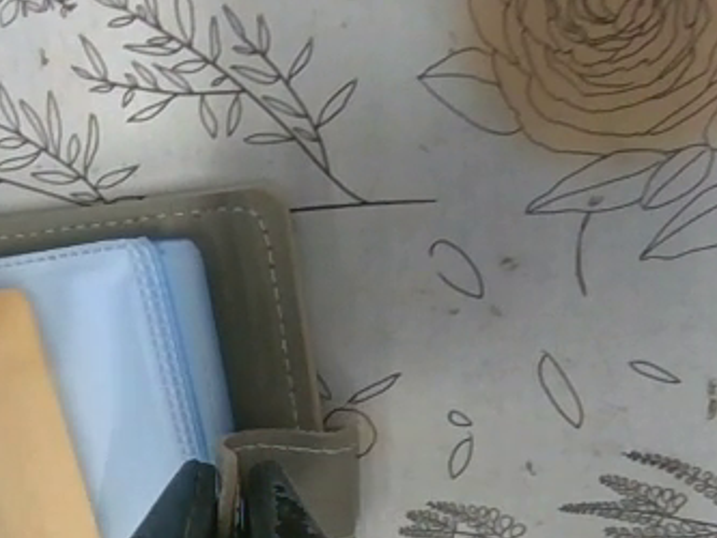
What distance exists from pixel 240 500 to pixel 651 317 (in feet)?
0.22

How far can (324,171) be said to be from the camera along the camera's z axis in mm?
147

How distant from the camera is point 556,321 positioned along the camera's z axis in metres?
0.15

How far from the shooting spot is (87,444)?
0.15 m

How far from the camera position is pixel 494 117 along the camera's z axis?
0.460ft

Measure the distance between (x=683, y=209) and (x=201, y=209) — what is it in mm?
72

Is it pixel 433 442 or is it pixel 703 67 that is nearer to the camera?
pixel 703 67

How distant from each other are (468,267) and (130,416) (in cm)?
5.9

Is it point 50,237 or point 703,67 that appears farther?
point 50,237

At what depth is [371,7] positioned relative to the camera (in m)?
0.14

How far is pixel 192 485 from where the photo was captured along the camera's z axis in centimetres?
12.3

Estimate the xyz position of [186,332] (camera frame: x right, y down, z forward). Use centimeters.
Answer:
(-2.8, 1.0, 14.7)

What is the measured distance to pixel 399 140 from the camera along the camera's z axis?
144 mm

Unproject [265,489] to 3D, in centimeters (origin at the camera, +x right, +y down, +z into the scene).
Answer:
(-1.3, 3.0, 12.2)

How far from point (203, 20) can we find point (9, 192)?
0.05 meters

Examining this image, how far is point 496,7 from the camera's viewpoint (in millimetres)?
137

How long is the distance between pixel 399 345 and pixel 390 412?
12mm

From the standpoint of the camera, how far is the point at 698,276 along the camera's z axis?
0.459 ft

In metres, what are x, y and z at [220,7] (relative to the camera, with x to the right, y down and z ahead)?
(-0.021, -0.039, 0.144)
